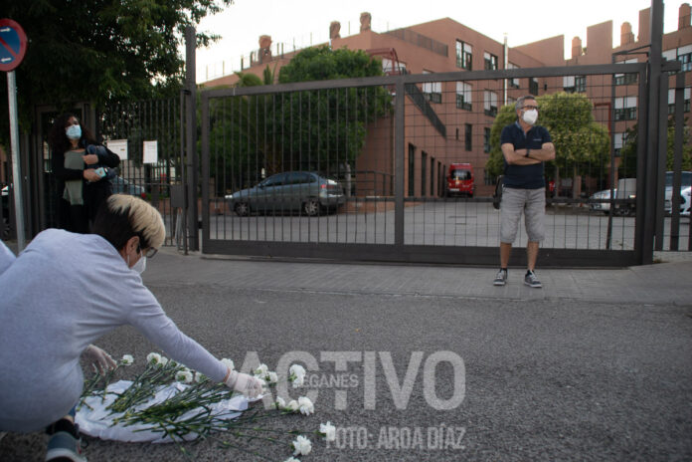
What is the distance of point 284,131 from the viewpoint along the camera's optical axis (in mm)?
7785

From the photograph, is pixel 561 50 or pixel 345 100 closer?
pixel 345 100

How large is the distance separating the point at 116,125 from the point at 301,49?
90.1ft

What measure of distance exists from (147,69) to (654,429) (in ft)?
43.1

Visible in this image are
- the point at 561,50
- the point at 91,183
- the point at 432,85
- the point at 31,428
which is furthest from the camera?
the point at 561,50

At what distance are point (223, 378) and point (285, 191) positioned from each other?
5845 millimetres

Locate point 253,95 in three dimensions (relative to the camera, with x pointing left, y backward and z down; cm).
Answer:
(141, -790, -206)

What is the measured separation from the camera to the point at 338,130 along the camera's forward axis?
7508 mm

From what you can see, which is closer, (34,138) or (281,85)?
(281,85)

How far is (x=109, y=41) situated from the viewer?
10656 millimetres

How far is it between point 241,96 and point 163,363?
230 inches

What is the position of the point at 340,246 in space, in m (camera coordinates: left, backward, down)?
(0.08, -7.59, 0.22)

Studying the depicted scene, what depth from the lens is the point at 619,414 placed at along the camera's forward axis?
97.2 inches

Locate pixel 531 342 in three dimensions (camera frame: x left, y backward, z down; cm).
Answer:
(-130, -365, 78)

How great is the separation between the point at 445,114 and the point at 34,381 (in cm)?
608

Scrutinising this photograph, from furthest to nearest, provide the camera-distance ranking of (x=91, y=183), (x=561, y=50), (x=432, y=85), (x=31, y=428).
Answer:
(x=561, y=50), (x=432, y=85), (x=91, y=183), (x=31, y=428)

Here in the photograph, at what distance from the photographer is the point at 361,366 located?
10.4ft

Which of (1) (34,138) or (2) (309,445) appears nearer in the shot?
(2) (309,445)

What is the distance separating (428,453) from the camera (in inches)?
84.5

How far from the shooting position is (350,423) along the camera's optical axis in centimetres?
241

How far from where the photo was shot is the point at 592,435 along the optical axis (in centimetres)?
227

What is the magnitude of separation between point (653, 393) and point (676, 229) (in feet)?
16.8

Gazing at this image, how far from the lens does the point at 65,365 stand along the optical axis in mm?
1843
